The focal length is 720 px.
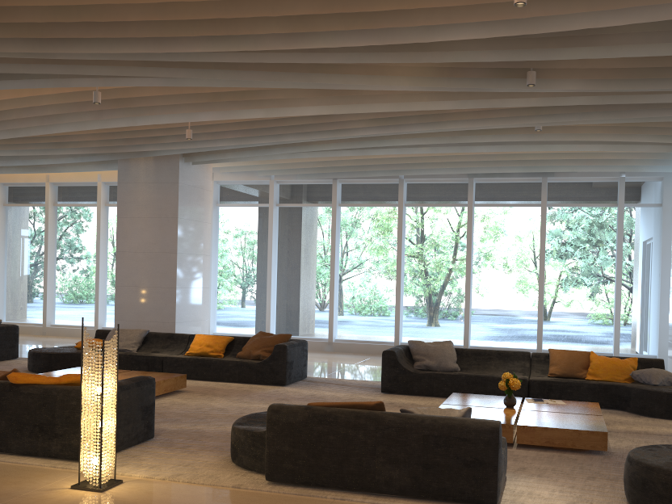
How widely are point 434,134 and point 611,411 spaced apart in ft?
14.9

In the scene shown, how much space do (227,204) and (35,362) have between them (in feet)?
19.8

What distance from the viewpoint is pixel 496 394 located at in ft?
28.9

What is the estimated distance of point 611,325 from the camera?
13107 millimetres

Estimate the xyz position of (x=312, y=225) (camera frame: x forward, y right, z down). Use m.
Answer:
(14.97, -0.47, -0.54)

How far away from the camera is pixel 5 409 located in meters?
5.83

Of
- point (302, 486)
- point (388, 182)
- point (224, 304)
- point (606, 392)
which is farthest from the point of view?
point (224, 304)

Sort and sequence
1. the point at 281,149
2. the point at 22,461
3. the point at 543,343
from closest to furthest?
the point at 22,461, the point at 281,149, the point at 543,343

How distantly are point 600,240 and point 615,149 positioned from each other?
313cm

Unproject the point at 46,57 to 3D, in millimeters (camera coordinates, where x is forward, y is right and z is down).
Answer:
(6943, -2712, -1816)

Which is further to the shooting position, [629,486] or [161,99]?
[161,99]

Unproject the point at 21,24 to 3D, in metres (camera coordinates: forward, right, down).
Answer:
(6.62, -2.80, -2.02)

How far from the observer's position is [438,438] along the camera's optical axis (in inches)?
187

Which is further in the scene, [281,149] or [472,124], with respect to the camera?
[281,149]

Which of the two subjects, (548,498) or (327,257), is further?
(327,257)

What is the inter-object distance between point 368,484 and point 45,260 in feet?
44.9

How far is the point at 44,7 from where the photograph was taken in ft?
21.1

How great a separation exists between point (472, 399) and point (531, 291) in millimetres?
6347

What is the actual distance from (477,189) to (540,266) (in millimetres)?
1946

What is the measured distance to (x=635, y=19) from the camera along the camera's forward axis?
5405 mm

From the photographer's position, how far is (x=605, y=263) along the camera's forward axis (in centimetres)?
1319

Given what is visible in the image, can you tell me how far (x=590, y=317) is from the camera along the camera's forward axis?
43.4 ft

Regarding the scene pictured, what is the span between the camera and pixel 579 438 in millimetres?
6200
